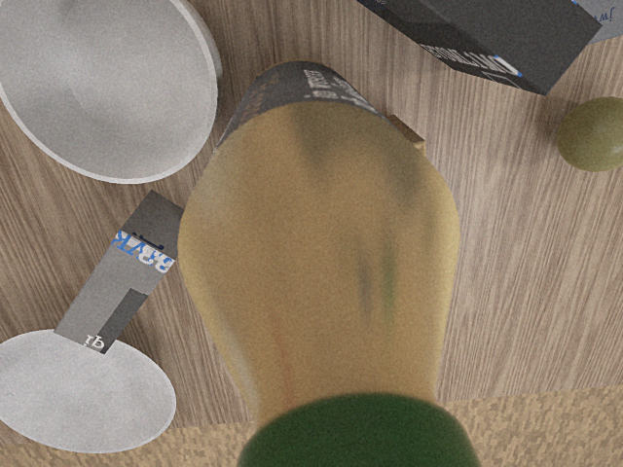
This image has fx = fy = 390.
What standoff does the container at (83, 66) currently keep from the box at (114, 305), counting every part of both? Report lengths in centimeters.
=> approximately 2.2 centimetres
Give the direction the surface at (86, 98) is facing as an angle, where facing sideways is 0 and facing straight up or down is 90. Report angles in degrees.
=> approximately 90°
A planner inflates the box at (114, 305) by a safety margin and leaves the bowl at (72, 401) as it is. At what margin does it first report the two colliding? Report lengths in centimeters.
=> approximately 0.6 centimetres
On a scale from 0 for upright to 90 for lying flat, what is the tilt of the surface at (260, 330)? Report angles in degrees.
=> approximately 27°
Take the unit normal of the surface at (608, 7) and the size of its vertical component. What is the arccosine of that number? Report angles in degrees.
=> approximately 0°
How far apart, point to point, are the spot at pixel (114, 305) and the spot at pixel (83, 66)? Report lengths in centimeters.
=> approximately 12.3 centimetres
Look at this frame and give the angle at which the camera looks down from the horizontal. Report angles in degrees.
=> approximately 61°
